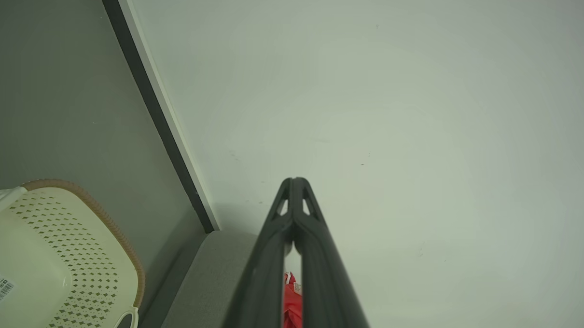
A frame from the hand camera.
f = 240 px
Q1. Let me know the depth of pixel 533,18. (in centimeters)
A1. roughly 48.6 centimeters

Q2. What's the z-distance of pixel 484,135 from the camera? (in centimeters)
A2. roughly 63.0 centimeters

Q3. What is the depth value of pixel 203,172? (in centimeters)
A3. roughly 75.0 centimeters

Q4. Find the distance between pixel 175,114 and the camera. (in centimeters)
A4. roughly 65.4 centimeters

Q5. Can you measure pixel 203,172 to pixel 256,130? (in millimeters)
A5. roughly 233 millimeters

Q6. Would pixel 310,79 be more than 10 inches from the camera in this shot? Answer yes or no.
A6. yes

